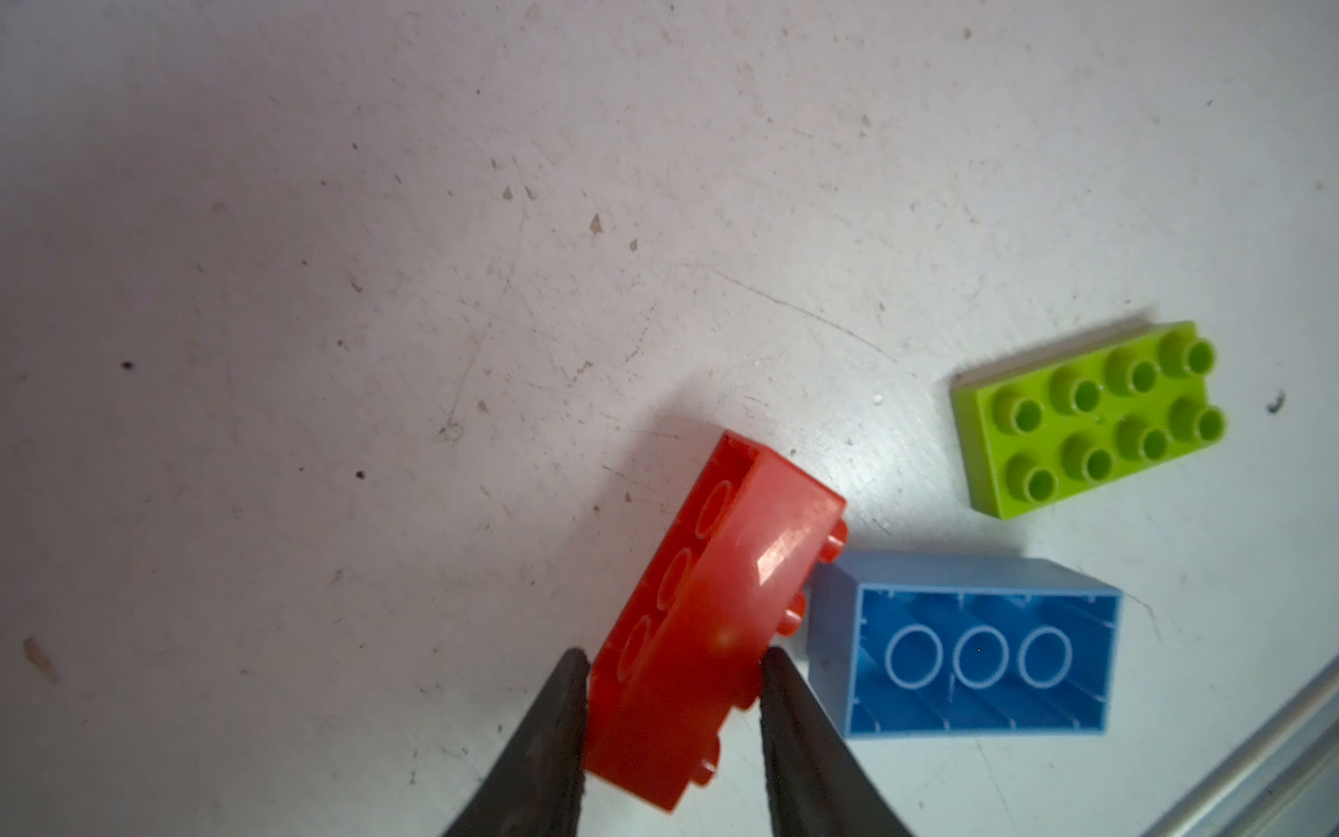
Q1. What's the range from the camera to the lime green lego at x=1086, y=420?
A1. About 11.7 centimeters.

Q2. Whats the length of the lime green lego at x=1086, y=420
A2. It's 6.6 centimeters long.

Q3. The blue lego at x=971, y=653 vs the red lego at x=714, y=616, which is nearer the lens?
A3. The red lego is closer.

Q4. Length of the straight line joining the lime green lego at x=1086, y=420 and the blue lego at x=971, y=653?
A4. About 6.2 centimeters, straight-line.

